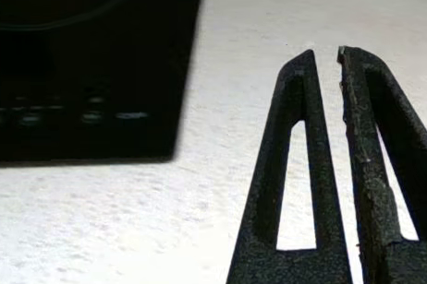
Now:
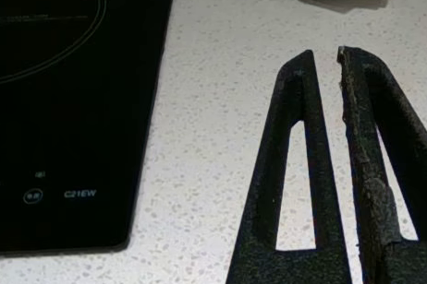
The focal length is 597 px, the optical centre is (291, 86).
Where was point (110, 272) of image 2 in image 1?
[160, 178]
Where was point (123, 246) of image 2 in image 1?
[170, 158]
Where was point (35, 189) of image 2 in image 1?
[92, 111]
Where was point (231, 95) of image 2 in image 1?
[264, 40]
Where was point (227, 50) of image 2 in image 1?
[260, 2]
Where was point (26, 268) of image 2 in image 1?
[87, 174]
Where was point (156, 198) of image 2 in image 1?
[199, 121]
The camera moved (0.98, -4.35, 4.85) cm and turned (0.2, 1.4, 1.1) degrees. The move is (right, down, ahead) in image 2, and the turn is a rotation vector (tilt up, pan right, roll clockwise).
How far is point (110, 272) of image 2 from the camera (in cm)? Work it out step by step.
Same point in image 1: (160, 178)
Lens distortion: small
Corrected for the turn = (160, 178) rotated by (-0.2, -1.4, -1.1) degrees = (146, 183)
Shift in y = 183 − 272 = -89 px
Pixels from centre = 183 − 86 = 97 px
Depth = (focal length × move down − pixels from centre × move ahead) / shift = (597 × (-4.35) − 97 × 4.85) / (-89) = (-2596.95 − 470.45) / (-89) = -3067.4 / (-89) = 34.5 cm
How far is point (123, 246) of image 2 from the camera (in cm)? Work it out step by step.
Same point in image 1: (170, 158)
Lens distortion: small
Corrected for the turn = (170, 158) rotated by (-0.2, -1.4, -1.1) degrees = (156, 163)
Shift in y = 163 − 246 = -83 px
Pixels from centre = 163 − 86 = 77 px
Depth = (focal length × move down − pixels from centre × move ahead) / shift = (597 × (-4.35) − 77 × 4.85) / (-83) = (-2596.95 − 373.45) / (-83) = -2970.4 / (-83) = 35.8 cm
